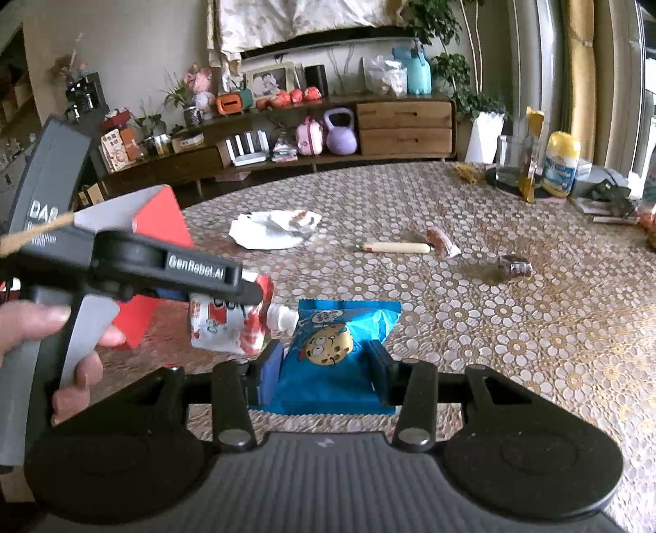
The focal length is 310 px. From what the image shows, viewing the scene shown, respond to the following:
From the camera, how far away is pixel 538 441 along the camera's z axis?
4.5 cm

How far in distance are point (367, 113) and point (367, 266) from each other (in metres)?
1.371

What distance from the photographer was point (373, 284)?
1.072 ft

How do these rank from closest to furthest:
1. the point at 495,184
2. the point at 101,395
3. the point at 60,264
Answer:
the point at 60,264 → the point at 101,395 → the point at 495,184

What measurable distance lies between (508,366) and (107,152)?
8.517 ft

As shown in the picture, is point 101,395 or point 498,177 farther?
point 498,177

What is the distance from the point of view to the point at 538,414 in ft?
0.176

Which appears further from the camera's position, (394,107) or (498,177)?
(394,107)

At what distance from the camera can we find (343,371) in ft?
0.397

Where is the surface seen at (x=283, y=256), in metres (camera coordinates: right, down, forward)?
(-0.053, -0.022, 0.393)

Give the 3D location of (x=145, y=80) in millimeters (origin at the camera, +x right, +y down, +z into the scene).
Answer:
(-1372, -1478, 1708)

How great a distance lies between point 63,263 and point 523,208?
21.29 inches

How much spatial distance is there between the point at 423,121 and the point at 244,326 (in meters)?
1.549

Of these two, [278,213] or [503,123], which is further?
[503,123]

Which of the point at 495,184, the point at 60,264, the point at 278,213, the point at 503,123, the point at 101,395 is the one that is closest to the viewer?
the point at 60,264

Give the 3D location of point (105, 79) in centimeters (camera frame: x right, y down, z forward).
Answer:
(-181.8, -161.9, 166.9)

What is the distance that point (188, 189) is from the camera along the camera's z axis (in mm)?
2053

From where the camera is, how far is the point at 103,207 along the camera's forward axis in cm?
41.0

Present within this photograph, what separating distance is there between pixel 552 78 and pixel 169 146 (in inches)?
94.14

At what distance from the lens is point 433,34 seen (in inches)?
47.51

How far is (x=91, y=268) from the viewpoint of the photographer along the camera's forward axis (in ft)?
0.394

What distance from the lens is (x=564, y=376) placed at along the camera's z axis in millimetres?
195

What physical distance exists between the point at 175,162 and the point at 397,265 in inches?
76.45
